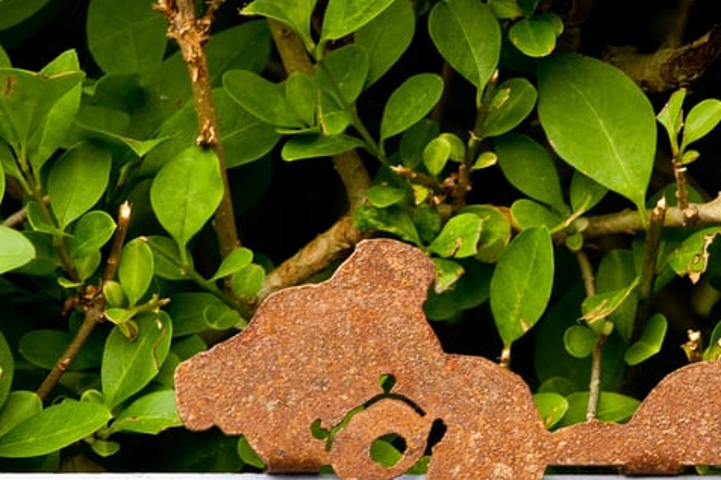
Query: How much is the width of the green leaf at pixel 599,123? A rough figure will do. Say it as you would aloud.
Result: Four centimetres.
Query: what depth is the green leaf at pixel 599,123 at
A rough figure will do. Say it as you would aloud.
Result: Sixty centimetres.
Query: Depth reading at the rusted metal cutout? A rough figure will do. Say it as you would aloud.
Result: Fifty-six centimetres.
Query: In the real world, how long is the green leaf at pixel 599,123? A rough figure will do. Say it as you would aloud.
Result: Six centimetres.
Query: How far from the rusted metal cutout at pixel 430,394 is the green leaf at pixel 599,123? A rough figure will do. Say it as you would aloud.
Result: Twelve centimetres.
